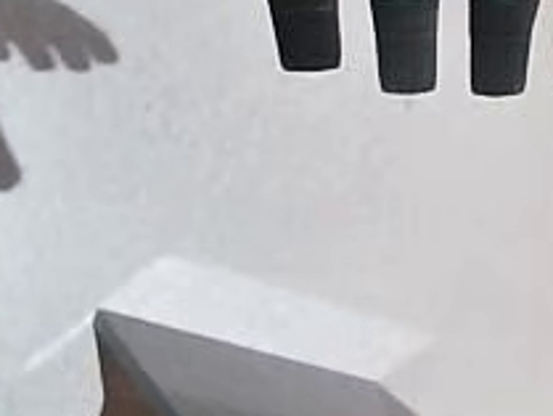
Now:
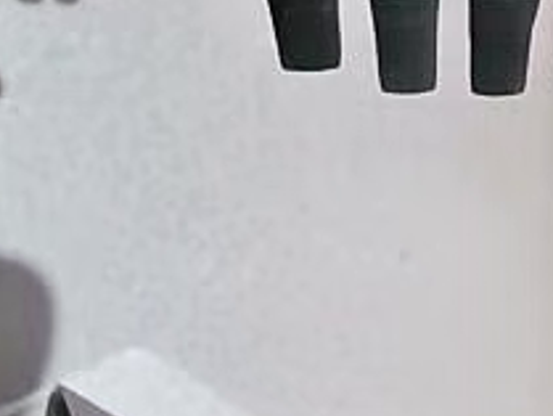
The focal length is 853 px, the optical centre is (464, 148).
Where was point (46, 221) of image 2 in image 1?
[25, 152]
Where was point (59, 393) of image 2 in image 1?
[101, 317]
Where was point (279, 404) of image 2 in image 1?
[328, 274]
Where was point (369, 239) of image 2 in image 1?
[368, 92]
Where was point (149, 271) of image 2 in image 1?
[151, 177]
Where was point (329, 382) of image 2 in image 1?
[373, 242]
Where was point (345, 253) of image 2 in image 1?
[348, 111]
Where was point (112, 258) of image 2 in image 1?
[108, 173]
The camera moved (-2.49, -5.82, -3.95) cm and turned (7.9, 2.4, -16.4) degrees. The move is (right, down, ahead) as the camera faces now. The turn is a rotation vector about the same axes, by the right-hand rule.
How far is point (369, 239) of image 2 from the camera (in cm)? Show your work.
Match in image 1: (368, 92)
Lens distortion: small
Without the rotation = (368, 92) rotated by (-7.9, -2.4, 16.4) degrees = (335, 178)
Shift in y = 178 - 239 = -61 px
Pixels from centre = 178 - 148 = 30 px
Depth = (focal length * move down - pixels from centre * move ahead) / shift = (853 * (-5.82) - 30 * (-3.95)) / (-61) = (-4964.46 - (-118.5)) / (-61) = -4845.96 / (-61) = 79.4 cm
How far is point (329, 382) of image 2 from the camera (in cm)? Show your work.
Match in image 1: (373, 242)
Lens distortion: small
Without the rotation = (373, 242) rotated by (-7.9, -2.4, 16.4) degrees = (294, 327)
Shift in y = 327 - 382 = -55 px
Pixels from centre = 327 - 148 = 179 px
Depth = (focal length * move down - pixels from centre * move ahead) / shift = (853 * (-5.82) - 179 * (-3.95)) / (-55) = (-4964.46 - (-707.05)) / (-55) = -4257.41 / (-55) = 77.4 cm
